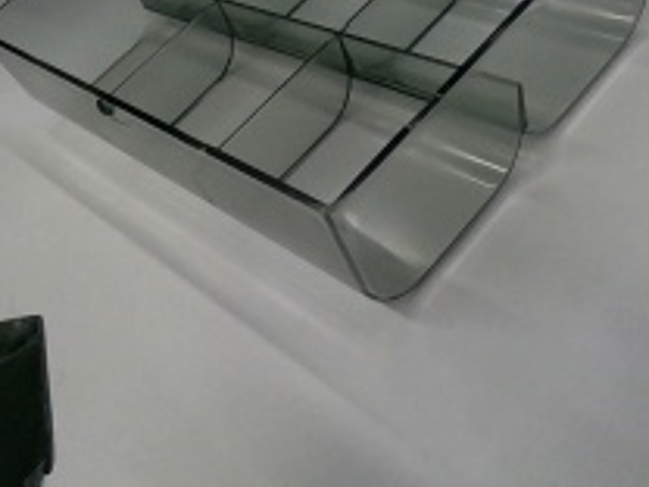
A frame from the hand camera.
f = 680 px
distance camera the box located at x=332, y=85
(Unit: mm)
around 222 mm

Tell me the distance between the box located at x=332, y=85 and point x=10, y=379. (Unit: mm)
around 169 mm

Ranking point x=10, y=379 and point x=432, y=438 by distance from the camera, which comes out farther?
point x=432, y=438

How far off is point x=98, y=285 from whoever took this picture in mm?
around 209 mm

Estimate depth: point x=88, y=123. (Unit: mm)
around 230 mm

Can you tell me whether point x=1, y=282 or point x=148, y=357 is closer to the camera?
point x=148, y=357

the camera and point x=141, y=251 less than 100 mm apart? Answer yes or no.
no

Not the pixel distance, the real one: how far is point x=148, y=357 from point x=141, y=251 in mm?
around 40 mm

